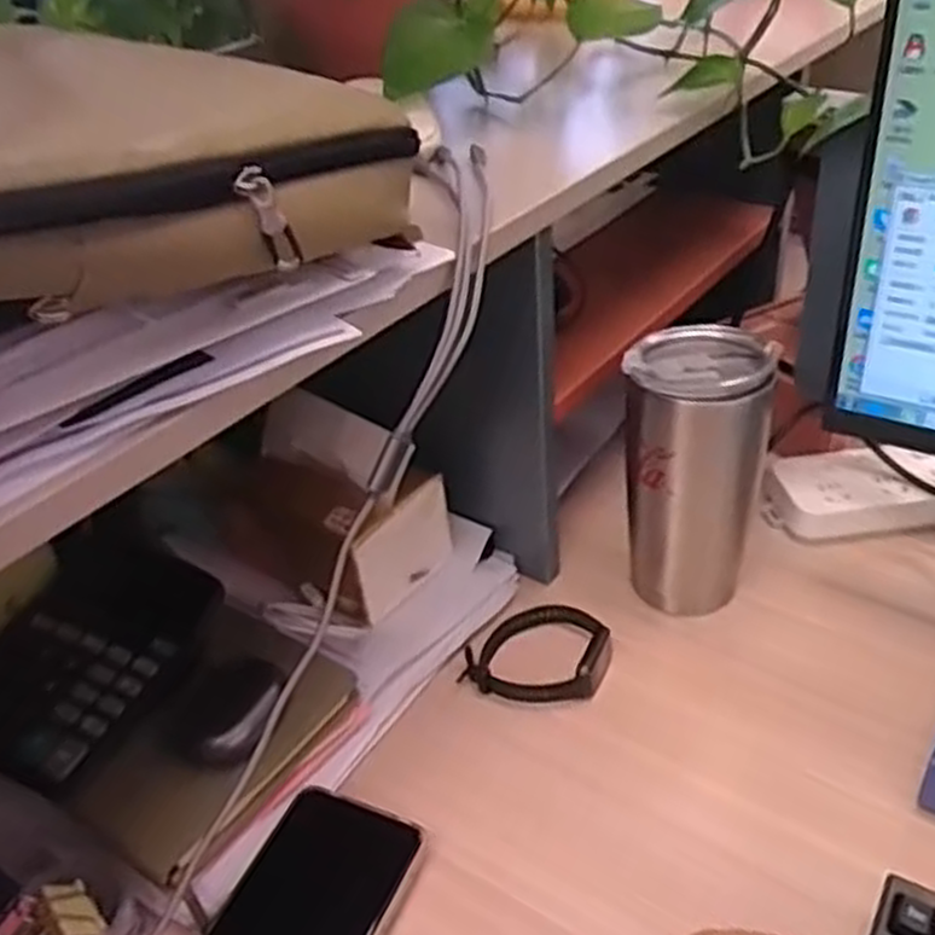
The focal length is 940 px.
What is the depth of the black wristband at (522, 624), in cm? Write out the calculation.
Edges: (463, 651), (612, 651)
Actual size ≈ 9.4 cm
Size in pixels = 612 - 463 = 149 px
Distance from the camera = focal length × actual size / size in pixels = 940 × 9.4 / 149 = 59.3 cm
